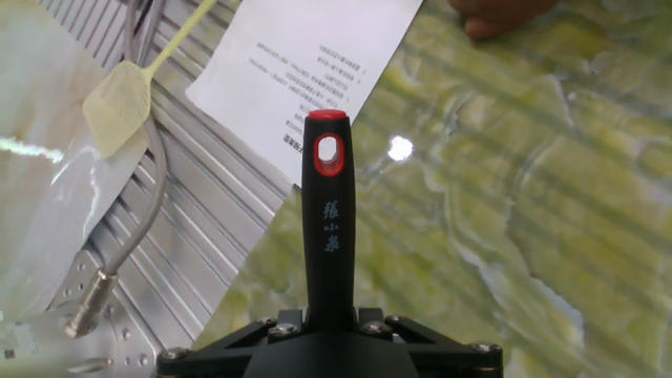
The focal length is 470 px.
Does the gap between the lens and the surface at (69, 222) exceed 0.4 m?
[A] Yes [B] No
A

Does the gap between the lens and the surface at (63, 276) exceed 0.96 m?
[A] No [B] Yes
A

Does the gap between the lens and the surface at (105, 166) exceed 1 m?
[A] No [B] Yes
A

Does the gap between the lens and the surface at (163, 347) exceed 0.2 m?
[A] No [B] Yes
B

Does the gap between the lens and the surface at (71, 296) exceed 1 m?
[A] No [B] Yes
A

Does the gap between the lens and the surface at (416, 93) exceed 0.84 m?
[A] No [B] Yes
A

